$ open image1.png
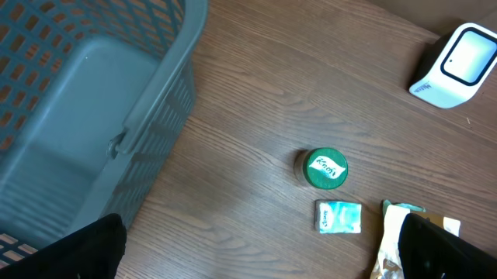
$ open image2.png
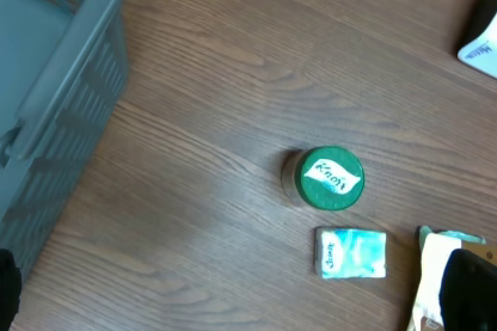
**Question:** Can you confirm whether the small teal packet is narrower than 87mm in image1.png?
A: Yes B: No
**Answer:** A

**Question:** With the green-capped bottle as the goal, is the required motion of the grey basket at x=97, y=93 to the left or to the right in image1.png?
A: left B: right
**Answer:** B

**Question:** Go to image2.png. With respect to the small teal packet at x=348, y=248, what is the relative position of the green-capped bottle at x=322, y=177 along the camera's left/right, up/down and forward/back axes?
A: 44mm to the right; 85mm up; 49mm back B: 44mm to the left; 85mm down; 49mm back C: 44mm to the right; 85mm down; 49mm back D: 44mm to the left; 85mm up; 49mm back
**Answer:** D

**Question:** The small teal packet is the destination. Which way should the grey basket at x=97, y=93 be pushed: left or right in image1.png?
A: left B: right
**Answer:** B

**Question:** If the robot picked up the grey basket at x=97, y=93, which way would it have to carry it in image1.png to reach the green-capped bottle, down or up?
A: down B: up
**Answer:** A

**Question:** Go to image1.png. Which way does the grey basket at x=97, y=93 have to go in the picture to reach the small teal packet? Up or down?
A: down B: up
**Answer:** A

